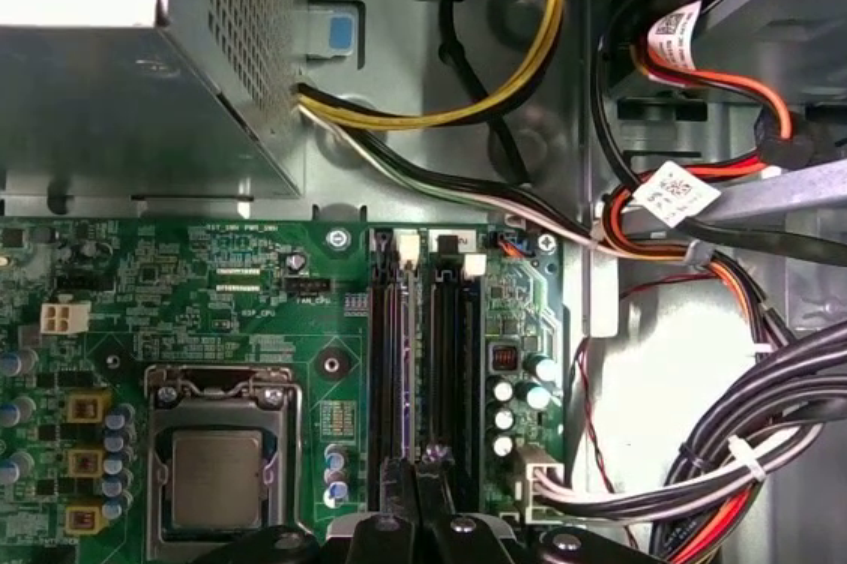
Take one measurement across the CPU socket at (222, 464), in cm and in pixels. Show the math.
Real span ~ 5.0 cm
Edge pixels: (149, 464), (299, 464)
Span in pixels = 299 - 149 = 150 px
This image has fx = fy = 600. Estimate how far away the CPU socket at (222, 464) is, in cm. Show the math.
Depth = focal length * real span / span in pixels = 600 * 5.0 / 150 = 20.0 cm
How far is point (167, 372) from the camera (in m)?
0.20
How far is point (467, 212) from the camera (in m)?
0.21
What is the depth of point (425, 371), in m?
0.20
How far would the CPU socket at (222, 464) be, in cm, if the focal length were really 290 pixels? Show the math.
Depth = focal length * real span / span in pixels = 290 * 5.0 / 150 = 9.7 cm
